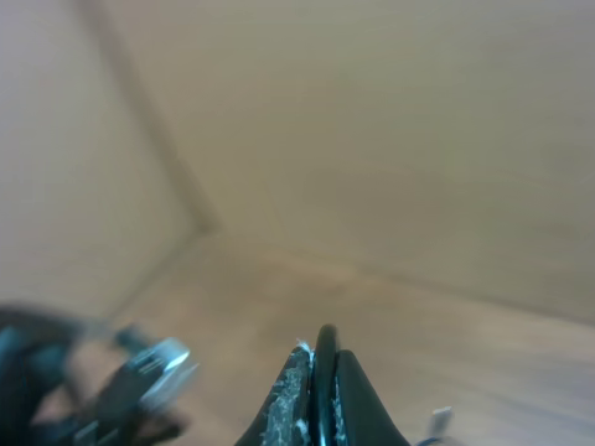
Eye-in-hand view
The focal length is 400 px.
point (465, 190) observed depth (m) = 0.564
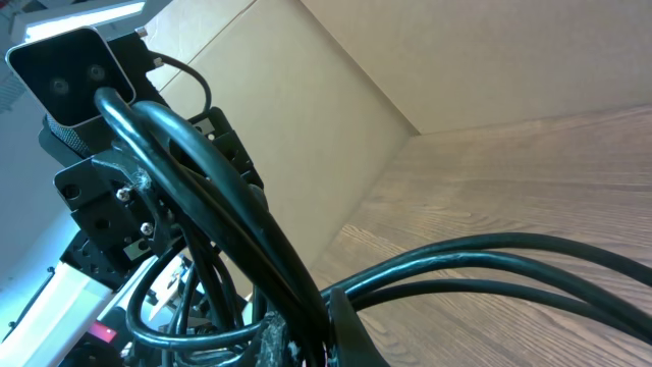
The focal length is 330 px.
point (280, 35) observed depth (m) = 1.001
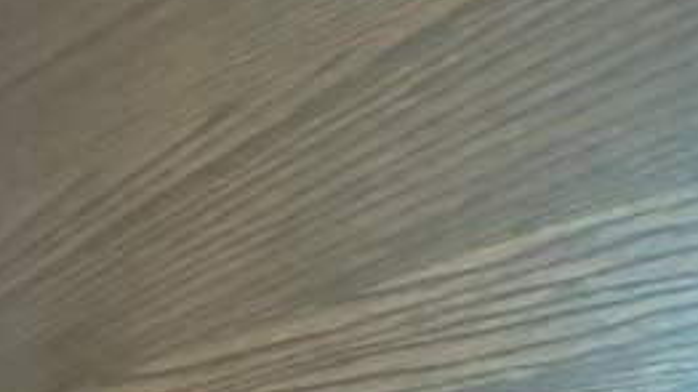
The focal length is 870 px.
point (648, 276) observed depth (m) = 0.302
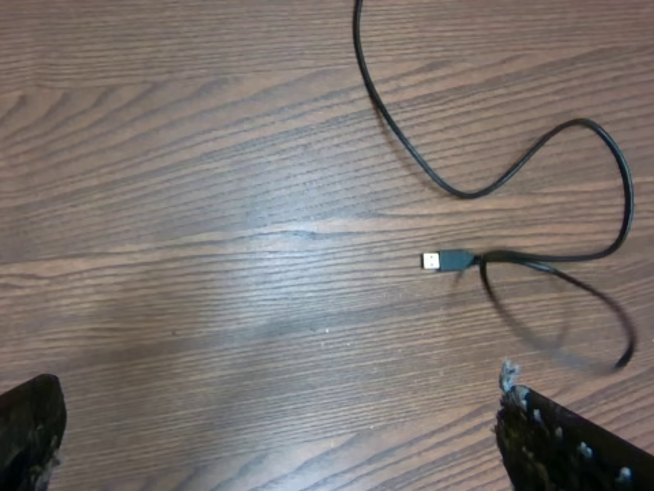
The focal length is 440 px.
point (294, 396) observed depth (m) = 0.326
